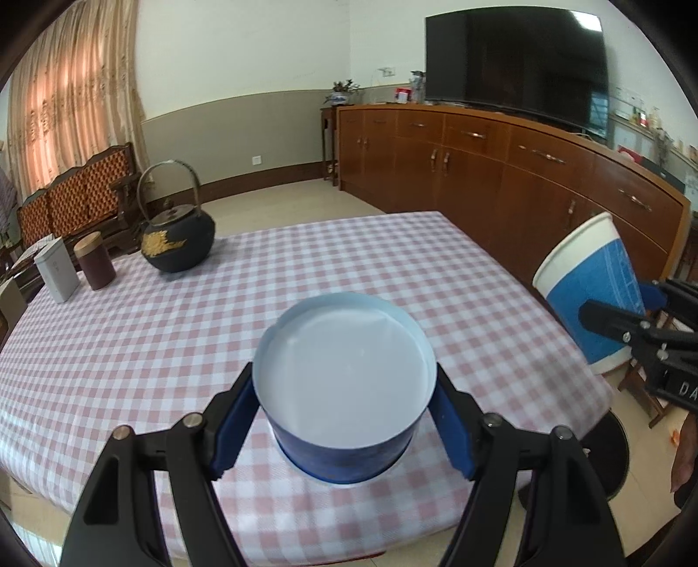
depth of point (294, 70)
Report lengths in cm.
roughly 177.6 cm

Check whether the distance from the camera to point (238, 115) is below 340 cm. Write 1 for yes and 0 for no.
1

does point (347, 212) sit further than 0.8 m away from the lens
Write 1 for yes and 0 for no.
1

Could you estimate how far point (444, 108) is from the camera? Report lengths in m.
roughly 0.966 m

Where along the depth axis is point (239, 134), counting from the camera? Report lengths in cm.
roughly 196.5 cm

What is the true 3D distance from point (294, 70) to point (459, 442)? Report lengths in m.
roughly 2.781 m

